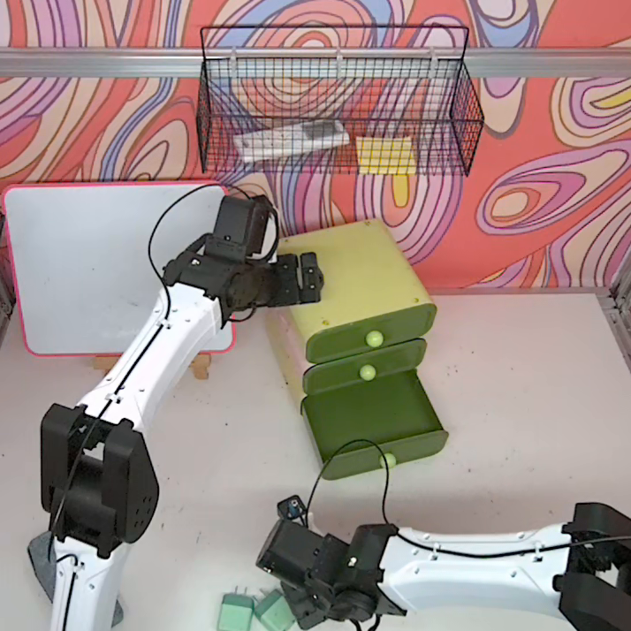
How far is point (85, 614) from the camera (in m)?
0.613
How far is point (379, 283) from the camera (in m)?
0.935
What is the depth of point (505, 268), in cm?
123.0
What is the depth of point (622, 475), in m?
0.990
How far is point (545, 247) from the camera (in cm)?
119.9
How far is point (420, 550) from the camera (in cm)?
58.4
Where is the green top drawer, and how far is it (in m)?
(412, 322), 0.922 m
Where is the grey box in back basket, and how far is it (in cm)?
(266, 141), 90.6 cm
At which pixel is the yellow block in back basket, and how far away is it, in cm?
(383, 150), 92.2 cm
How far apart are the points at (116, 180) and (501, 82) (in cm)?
62.3
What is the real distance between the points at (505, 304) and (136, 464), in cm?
90.1
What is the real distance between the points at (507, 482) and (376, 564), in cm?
47.1
